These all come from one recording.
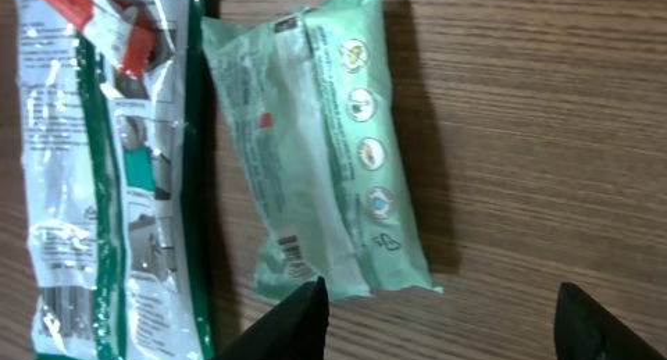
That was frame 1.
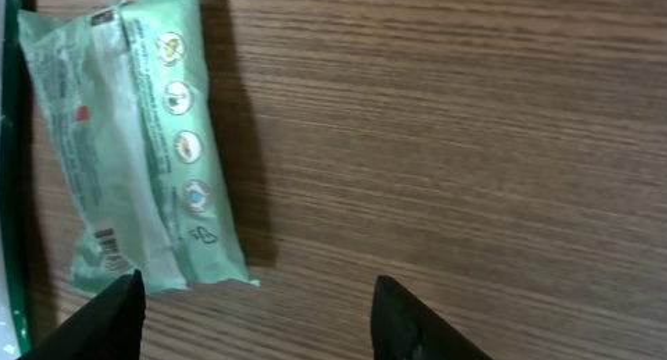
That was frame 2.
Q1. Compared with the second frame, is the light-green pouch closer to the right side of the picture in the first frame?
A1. yes

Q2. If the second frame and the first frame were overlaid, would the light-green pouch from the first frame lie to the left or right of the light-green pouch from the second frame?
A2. right

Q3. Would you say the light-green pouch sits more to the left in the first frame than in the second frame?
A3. no

